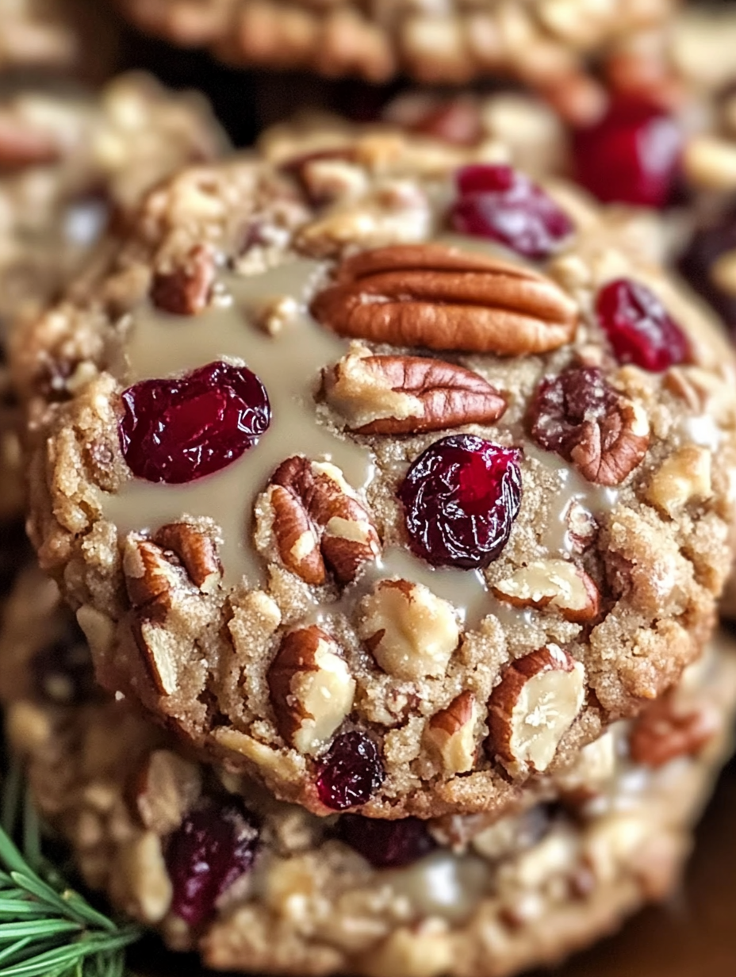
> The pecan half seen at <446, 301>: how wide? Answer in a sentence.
For the pecan half seen at <446, 301>, the width is 1 centimeter.
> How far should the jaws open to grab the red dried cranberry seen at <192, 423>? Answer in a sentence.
The red dried cranberry seen at <192, 423> measures 1 centimeter across.
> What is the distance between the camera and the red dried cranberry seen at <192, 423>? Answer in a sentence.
The red dried cranberry seen at <192, 423> is at a depth of 20 centimeters.
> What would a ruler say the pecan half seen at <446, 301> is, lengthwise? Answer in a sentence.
Judging from the image, the pecan half seen at <446, 301> is about 3 centimeters long.
